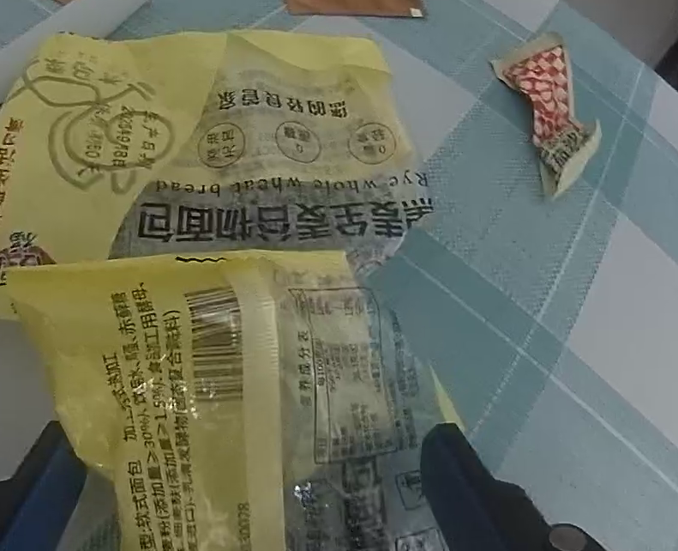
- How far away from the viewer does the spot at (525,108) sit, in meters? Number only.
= 0.204
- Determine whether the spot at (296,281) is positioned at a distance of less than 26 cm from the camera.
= yes
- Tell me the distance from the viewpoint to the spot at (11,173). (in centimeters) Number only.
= 10.9
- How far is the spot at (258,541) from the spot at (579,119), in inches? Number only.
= 8.2
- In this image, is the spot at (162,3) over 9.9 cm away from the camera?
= yes
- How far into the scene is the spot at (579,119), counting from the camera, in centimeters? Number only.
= 21.1
